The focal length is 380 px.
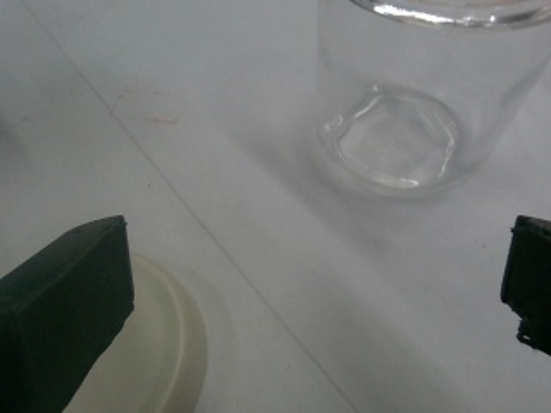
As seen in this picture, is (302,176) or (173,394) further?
(302,176)

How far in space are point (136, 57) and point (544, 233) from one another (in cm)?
25.3

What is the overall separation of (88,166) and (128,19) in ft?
0.456

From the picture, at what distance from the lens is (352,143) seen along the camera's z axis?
0.199 metres

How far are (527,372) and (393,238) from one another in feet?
0.226

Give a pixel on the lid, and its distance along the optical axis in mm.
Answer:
(162, 362), 126 mm

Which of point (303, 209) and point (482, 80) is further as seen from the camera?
point (482, 80)

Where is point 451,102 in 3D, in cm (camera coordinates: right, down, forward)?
(10.1, -6.0, 21.1)

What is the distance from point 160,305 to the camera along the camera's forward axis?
0.137m

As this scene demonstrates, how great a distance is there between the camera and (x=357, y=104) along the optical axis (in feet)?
0.704

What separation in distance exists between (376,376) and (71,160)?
185mm

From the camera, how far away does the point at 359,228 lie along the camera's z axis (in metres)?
0.171

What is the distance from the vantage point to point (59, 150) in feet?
0.688

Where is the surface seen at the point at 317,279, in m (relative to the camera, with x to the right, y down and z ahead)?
(0.018, 0.031, 0.159)

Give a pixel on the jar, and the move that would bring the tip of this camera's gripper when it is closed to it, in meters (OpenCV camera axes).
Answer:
[426,95], offset (0.077, -0.071, 0.103)

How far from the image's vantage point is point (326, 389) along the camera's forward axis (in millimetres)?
136

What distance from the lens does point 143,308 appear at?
0.138 meters

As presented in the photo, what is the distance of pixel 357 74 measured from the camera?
0.750 ft

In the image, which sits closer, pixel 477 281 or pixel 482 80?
pixel 477 281
